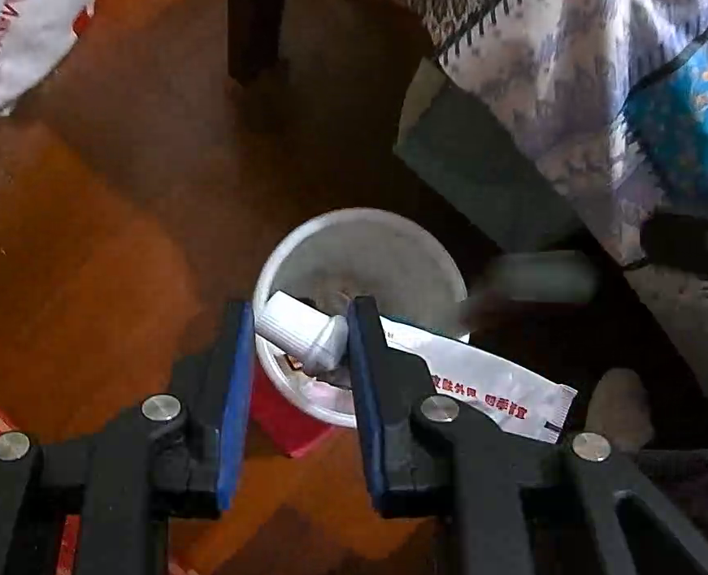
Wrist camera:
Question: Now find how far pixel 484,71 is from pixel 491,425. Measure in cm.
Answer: Around 23 cm.

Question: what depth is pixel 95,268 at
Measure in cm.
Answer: That's 52 cm.

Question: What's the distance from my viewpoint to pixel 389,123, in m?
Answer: That's 0.64 m.

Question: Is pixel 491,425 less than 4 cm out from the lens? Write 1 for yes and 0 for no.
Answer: 0

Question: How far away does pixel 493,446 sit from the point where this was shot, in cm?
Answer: Depth: 8 cm.

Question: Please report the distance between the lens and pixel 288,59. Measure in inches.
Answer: 24 in or so.

